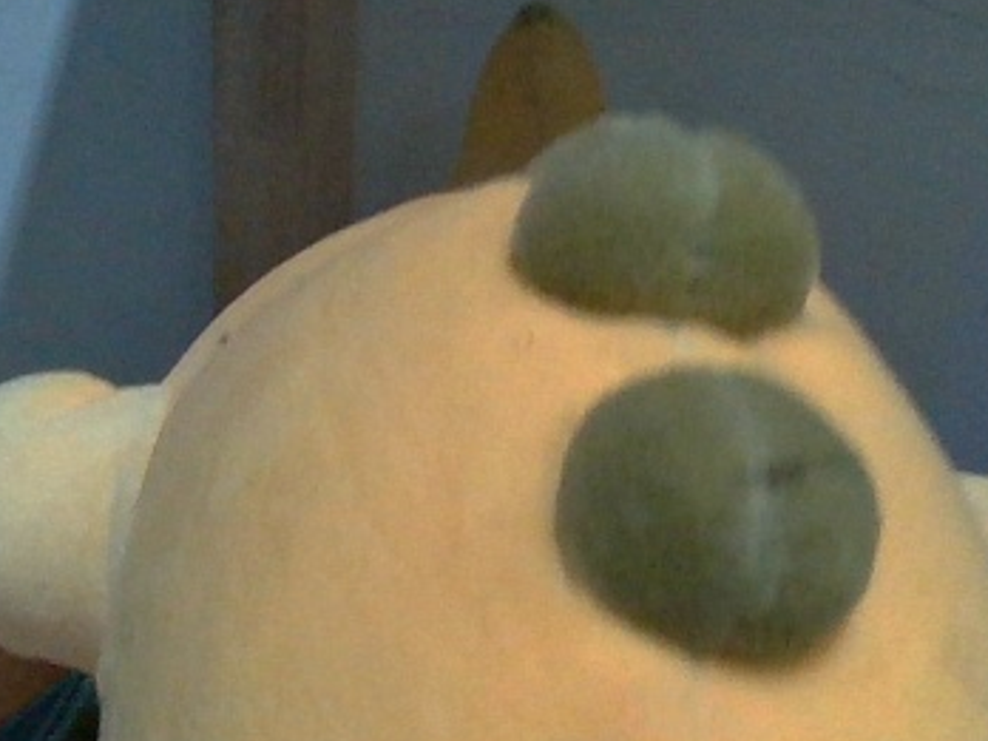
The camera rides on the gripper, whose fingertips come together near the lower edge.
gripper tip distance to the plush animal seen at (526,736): 4 centimeters
